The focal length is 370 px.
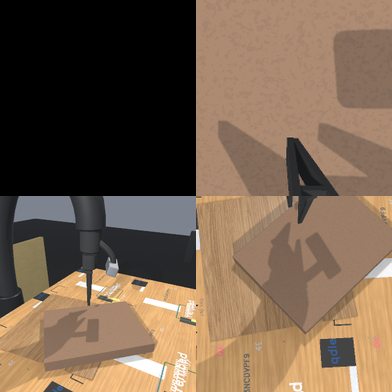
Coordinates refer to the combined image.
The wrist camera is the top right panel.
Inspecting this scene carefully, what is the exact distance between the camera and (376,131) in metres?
0.141

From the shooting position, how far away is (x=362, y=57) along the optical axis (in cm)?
13.0

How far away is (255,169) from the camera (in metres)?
0.143

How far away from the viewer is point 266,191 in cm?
14.6

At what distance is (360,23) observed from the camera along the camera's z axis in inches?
4.93
